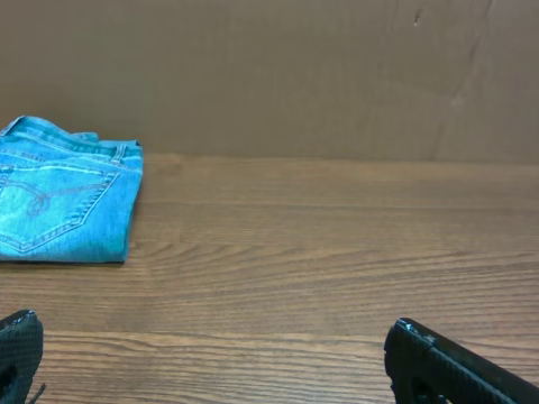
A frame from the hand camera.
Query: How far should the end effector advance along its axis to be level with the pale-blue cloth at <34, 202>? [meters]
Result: 0.284
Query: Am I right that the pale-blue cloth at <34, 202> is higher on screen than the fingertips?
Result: yes
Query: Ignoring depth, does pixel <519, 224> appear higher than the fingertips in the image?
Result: yes
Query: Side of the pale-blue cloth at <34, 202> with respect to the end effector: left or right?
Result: left
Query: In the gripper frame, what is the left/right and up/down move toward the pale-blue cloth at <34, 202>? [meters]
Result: left by 0.200 / down by 0.101
